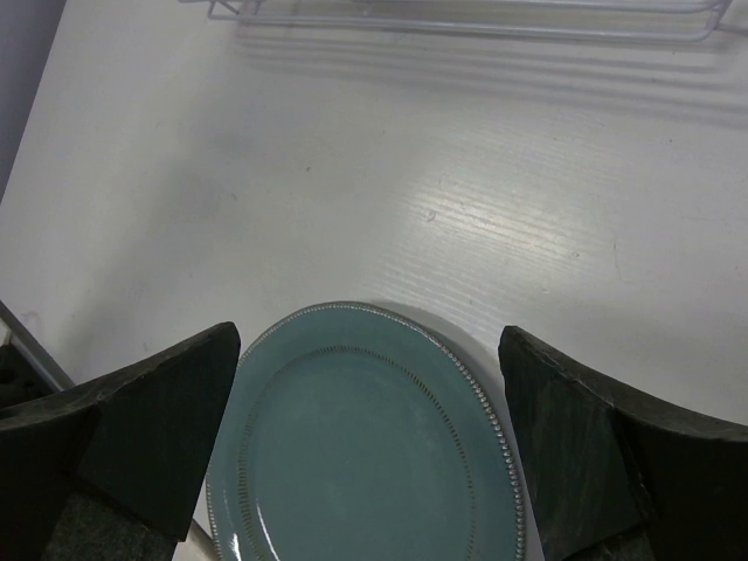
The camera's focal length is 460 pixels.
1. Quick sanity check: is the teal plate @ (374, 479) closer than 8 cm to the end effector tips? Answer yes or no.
no
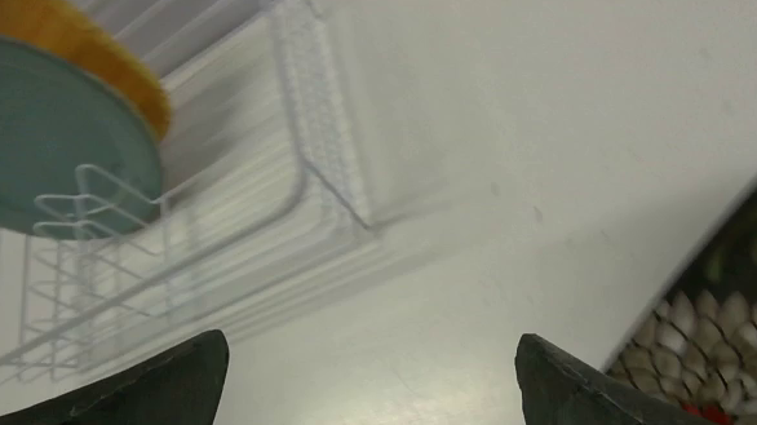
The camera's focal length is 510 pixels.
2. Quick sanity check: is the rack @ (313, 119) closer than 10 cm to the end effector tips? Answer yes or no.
no
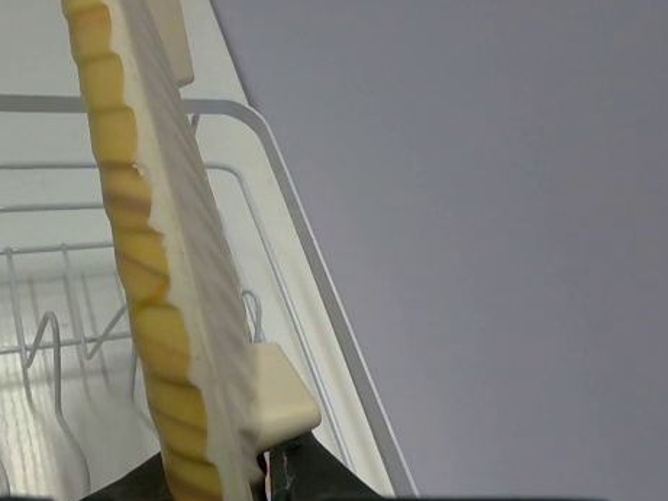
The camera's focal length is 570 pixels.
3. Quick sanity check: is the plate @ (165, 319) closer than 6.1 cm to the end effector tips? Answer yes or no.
no
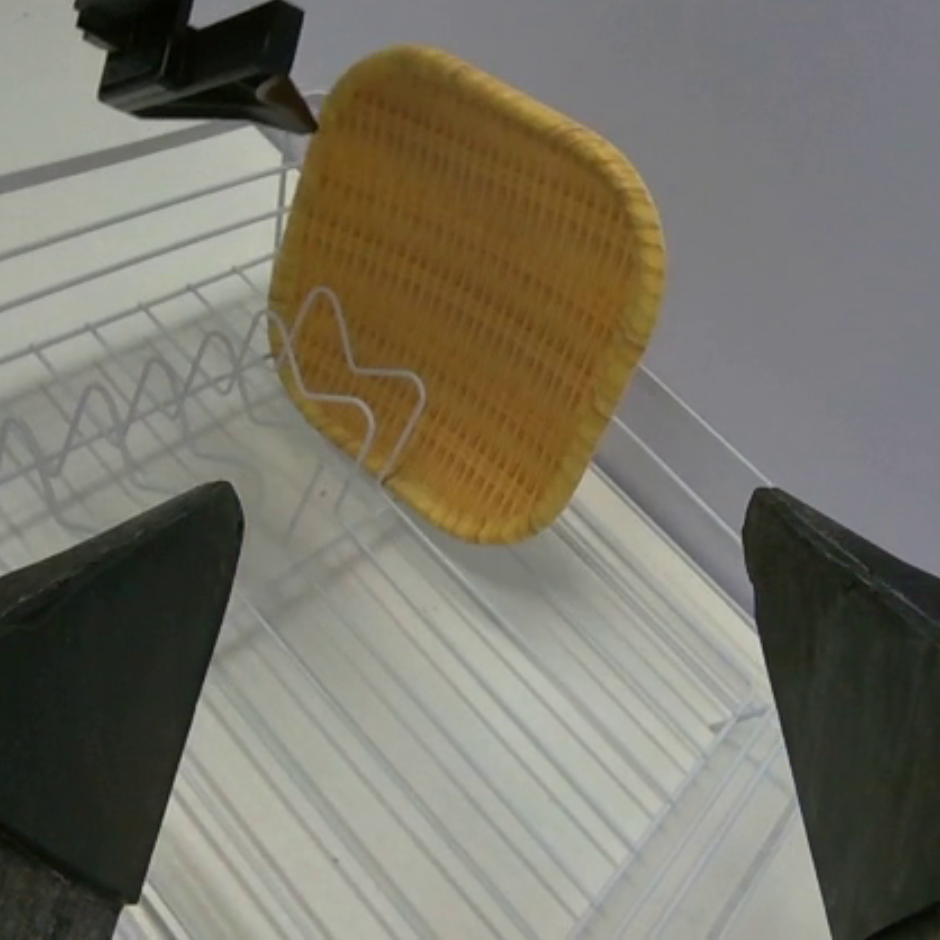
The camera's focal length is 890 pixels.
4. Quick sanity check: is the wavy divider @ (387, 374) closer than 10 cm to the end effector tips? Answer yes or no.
no
